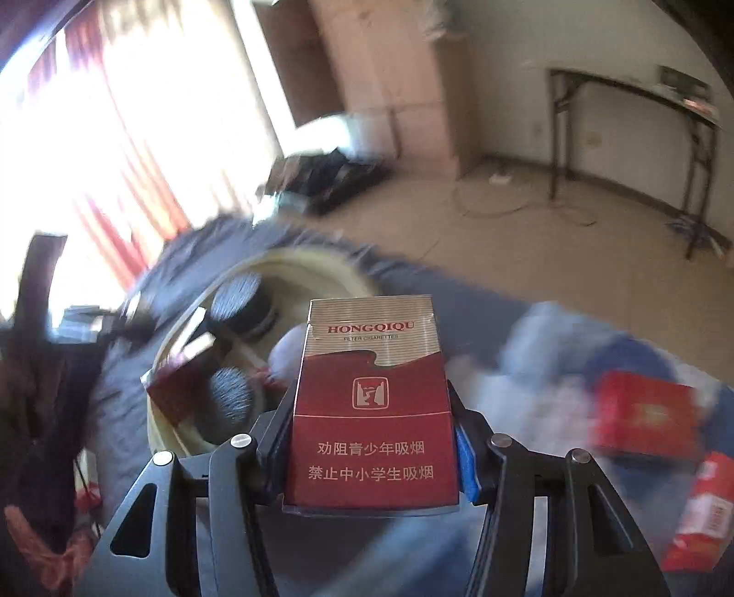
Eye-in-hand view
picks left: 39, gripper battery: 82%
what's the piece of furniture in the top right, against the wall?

a narrow table with dark legs

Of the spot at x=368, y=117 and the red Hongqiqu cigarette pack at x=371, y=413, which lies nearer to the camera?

the red Hongqiqu cigarette pack at x=371, y=413

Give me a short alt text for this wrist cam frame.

A black gripper holds up a red and gold cigarette pack above a bed in a sunlit room.

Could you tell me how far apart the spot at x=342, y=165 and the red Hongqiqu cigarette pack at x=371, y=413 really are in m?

1.70 m

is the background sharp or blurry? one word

Blurry

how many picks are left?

39 picks

